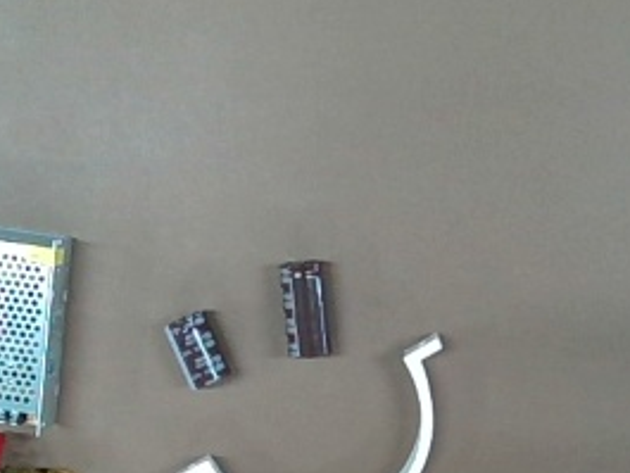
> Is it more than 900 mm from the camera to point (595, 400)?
Nope
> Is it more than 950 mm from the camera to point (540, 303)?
Nope
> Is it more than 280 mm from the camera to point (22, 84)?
Yep
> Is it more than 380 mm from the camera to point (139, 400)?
Yep
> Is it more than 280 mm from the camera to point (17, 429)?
Yep
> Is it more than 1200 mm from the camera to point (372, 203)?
Nope
